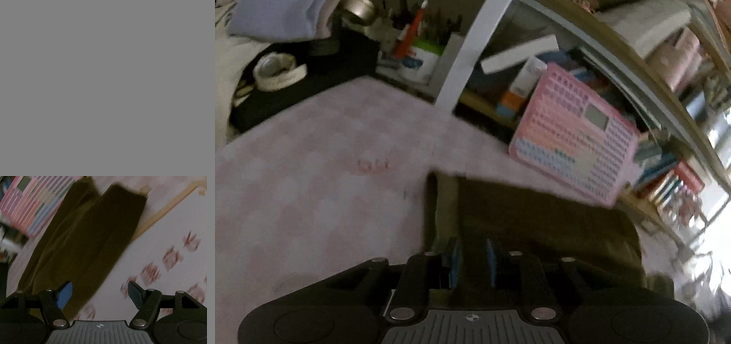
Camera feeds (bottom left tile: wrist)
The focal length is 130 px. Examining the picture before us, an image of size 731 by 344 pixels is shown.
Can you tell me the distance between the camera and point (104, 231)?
0.235m

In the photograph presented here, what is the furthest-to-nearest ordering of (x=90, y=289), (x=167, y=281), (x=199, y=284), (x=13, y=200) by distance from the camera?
1. (x=13, y=200)
2. (x=90, y=289)
3. (x=167, y=281)
4. (x=199, y=284)

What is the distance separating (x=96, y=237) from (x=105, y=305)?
0.390ft

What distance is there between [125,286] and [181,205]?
0.522 ft

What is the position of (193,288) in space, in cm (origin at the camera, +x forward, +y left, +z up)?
(14.1, -11.4, -3.8)

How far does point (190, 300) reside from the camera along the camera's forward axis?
7.4 cm

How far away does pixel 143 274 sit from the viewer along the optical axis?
0.626 feet

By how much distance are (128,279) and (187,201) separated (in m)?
0.161

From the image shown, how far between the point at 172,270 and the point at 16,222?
21.23 inches

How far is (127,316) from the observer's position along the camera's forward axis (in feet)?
0.604

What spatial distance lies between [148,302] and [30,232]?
0.518 meters

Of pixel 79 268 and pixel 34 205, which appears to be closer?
pixel 79 268

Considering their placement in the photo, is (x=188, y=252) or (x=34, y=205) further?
(x=34, y=205)

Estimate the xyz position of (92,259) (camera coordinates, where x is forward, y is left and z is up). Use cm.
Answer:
(24.1, 1.9, 0.2)

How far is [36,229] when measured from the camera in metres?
0.462

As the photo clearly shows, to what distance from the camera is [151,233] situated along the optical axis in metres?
0.200

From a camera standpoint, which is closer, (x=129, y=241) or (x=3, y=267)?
(x=129, y=241)

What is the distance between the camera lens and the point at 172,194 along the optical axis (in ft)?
0.633

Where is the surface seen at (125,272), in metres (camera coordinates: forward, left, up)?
(0.210, -0.035, -0.019)

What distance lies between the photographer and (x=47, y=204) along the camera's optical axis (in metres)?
0.418

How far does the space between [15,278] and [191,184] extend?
2.266 feet

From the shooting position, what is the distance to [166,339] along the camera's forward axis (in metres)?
0.044

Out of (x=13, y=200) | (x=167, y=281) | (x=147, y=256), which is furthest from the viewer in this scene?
(x=13, y=200)
